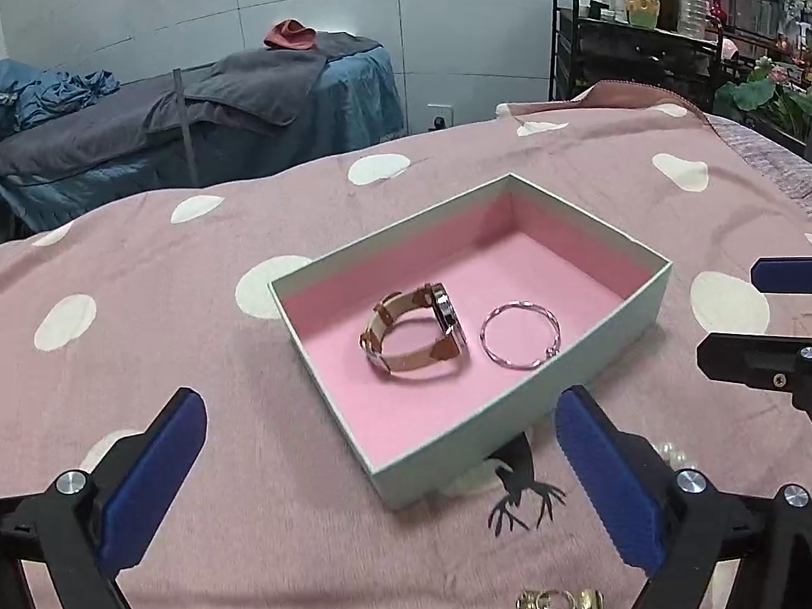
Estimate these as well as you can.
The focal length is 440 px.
> Estimate depth: the wristwatch near (432, 297).
a. 0.249 metres
b. 0.139 metres
a. 0.249 metres
> In this image, is the wristwatch near (432, 297) narrower than 0.024 metres?
a. Yes
b. No
b. No
> Looking at this photo, what's the depth of the pink-lined box near (507, 239)?
a. 0.220 metres
b. 0.333 metres
b. 0.333 metres
